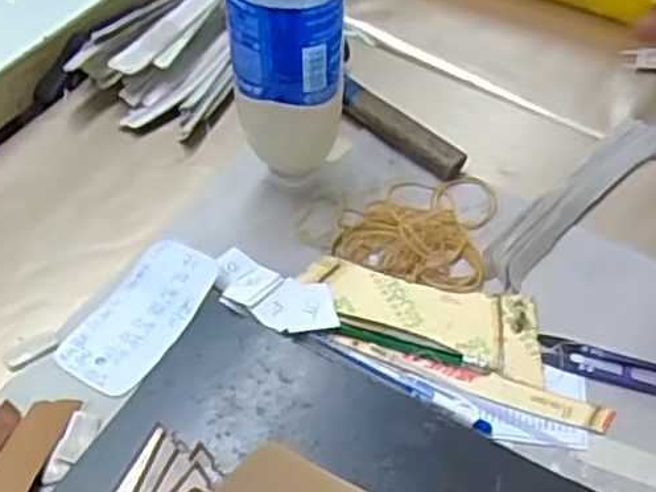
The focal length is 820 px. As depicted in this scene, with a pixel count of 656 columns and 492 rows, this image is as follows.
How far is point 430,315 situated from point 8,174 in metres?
0.297

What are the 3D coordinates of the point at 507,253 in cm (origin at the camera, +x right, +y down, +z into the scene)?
(11.5, 0.5, 52.2)

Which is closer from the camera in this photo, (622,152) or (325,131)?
(325,131)

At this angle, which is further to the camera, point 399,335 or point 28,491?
point 399,335

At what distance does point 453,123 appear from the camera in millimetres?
616

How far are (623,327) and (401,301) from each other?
0.459 feet

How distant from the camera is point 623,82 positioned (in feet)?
2.195

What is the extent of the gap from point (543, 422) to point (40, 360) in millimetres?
289

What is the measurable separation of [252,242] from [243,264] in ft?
0.082

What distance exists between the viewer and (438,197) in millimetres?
572

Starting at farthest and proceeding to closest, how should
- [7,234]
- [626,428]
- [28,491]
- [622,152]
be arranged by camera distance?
[622,152]
[7,234]
[626,428]
[28,491]

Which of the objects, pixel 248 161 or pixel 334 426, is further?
pixel 248 161

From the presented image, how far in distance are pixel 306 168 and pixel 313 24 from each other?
0.121 m

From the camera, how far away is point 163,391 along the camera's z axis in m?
0.410

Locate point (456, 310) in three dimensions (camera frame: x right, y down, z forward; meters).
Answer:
(0.079, 0.040, 0.500)

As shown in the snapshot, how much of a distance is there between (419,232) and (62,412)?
0.788 ft

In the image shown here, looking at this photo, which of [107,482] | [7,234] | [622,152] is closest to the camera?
[107,482]

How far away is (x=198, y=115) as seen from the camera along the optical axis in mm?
586

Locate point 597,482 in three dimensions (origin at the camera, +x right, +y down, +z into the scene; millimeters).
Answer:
(149, 131, 438)

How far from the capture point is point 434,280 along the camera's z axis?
0.523 m

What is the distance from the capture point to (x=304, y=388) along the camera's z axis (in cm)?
41.5

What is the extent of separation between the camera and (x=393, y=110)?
60.3 centimetres

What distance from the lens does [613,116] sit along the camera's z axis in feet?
2.163
